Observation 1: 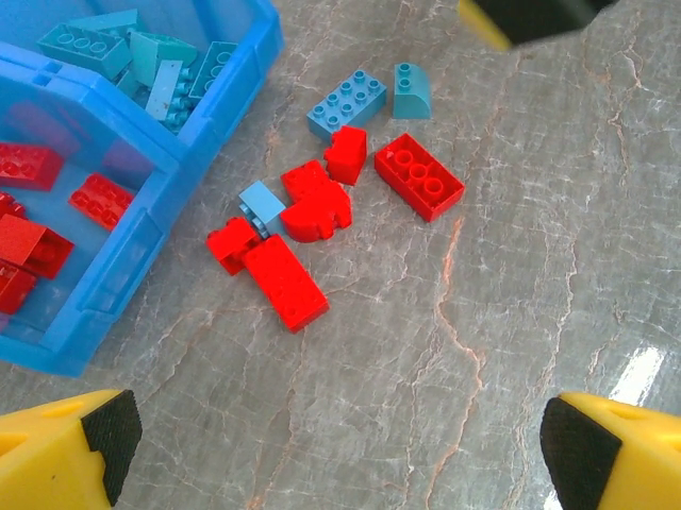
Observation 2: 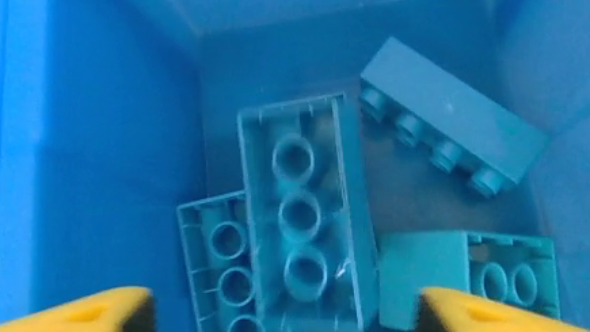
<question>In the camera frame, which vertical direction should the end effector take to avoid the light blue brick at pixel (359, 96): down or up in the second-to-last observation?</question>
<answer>down</answer>
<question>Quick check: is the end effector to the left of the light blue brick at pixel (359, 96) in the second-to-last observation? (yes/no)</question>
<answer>yes</answer>
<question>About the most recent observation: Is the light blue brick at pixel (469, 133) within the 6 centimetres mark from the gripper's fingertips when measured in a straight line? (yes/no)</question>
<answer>no</answer>
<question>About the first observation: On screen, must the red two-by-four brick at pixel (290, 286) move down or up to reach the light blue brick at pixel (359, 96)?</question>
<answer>up</answer>
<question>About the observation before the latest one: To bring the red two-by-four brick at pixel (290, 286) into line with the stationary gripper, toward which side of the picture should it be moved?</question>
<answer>right</answer>
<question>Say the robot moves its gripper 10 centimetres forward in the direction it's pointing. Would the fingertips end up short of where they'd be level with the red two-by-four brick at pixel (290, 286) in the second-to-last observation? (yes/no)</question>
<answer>yes</answer>
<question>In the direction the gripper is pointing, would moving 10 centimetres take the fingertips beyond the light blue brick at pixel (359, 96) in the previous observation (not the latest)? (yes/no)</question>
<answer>no</answer>
